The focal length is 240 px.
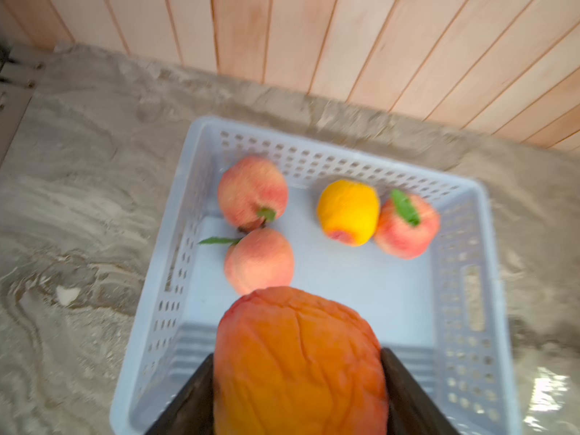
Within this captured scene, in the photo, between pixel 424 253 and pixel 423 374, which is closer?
pixel 423 374

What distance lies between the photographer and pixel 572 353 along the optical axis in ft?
1.08

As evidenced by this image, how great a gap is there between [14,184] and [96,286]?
0.14 m

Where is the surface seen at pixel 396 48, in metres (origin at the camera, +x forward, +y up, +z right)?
(0.313, 0.203, 0.138)

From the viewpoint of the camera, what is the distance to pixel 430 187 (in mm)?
300

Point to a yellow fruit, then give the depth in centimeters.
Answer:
[348,212], 26.2 centimeters

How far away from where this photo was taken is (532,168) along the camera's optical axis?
423 mm

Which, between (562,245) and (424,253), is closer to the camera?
(424,253)

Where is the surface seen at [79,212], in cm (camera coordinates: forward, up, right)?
(27.7, 0.5, -23.2)

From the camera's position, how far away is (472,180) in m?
0.28

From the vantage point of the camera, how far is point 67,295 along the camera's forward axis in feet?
0.83

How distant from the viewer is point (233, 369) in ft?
0.22

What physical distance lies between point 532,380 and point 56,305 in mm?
570

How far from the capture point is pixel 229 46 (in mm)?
321

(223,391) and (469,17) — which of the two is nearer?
(223,391)

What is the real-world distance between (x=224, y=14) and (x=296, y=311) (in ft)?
1.10

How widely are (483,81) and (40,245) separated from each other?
587mm

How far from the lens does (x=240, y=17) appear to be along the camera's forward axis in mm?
291
